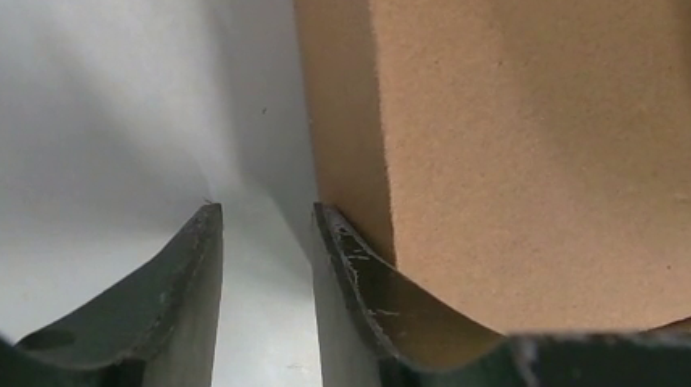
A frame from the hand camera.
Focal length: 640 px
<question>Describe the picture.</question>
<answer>A gripper's two dark, tapered fingers are open over a pale, smooth surface, with the right one beside a brown cardboard object.</answer>
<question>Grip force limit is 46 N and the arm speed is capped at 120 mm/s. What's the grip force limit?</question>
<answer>The grip force limit is 46 N.</answer>
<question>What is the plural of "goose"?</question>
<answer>The plural of "goose" is "geese".</answer>
<question>Estimate the straight-line distance from the gripper tips to the box at pixel [557, 24].</question>
<answer>93mm from the fingertips.</answer>
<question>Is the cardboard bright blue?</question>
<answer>No, it's brown.</answer>
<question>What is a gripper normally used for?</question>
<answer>It is used to grasp, hold and move objects.</answer>
